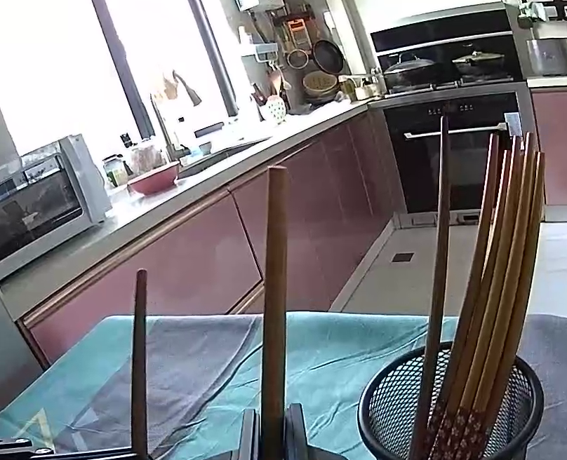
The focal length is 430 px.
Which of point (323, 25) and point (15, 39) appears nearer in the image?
point (15, 39)

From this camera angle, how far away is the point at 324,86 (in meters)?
2.65

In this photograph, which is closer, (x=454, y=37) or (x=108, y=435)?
(x=108, y=435)

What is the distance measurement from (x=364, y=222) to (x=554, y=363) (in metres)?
1.84

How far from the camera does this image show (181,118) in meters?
1.62

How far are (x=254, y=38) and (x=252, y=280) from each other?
1.61 metres

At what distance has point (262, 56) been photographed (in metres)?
2.34

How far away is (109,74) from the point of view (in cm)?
166.5

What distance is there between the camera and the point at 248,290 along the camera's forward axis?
122.7 cm

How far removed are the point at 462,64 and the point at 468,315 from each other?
225.8cm

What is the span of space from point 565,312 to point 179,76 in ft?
5.43

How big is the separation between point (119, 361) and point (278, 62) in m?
2.29

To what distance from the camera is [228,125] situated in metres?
2.17

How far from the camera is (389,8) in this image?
7.916ft

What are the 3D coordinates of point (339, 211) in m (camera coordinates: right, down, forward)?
(0.238, -0.083, 1.845)

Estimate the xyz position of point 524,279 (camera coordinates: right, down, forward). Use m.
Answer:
(0.112, 0.018, 0.177)

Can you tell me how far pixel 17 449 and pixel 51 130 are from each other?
60.58 inches

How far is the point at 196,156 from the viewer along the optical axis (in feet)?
5.44

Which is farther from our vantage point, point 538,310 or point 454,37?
point 454,37

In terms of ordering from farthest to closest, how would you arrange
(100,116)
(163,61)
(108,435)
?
(163,61) > (100,116) > (108,435)

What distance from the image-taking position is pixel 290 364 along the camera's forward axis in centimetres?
37.2

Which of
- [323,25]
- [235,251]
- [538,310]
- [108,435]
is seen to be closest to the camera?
[108,435]

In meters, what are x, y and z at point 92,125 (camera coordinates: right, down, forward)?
(-0.745, -0.446, 1.572)
